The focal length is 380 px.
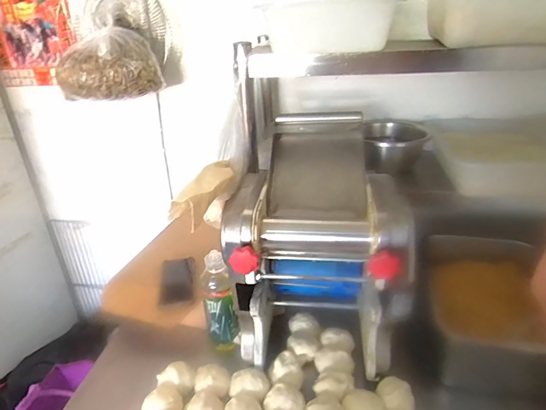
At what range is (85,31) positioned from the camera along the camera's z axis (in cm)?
101.6

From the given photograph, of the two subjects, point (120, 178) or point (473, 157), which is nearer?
point (473, 157)

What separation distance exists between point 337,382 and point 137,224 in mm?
906

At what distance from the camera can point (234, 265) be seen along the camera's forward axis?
0.576 metres

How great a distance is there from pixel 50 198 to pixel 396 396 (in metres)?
1.237

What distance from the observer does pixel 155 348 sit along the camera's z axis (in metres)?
0.837

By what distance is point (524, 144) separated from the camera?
977 mm

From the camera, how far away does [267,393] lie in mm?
694

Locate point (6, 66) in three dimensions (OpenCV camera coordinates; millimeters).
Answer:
(-782, -408, 1104)

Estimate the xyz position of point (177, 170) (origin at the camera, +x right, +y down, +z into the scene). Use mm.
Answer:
(-303, -110, 1190)

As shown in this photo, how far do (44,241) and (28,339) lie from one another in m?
0.322

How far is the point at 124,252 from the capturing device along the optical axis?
138.0cm

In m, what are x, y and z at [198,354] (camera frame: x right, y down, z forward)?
(-0.162, 0.325, 0.820)

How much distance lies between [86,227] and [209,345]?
782 mm

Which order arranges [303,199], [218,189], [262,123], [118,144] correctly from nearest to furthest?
[218,189] → [303,199] → [262,123] → [118,144]

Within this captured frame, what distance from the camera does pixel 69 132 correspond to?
119.2 centimetres

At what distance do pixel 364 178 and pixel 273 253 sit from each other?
22.6 centimetres

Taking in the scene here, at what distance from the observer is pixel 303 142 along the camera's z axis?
0.853 metres

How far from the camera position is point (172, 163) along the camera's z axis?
1175 millimetres

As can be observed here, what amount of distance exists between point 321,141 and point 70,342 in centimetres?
113.3

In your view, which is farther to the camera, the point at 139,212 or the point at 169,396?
the point at 139,212

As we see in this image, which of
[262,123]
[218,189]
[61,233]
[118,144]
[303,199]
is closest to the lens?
[218,189]

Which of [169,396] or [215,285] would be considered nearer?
[169,396]
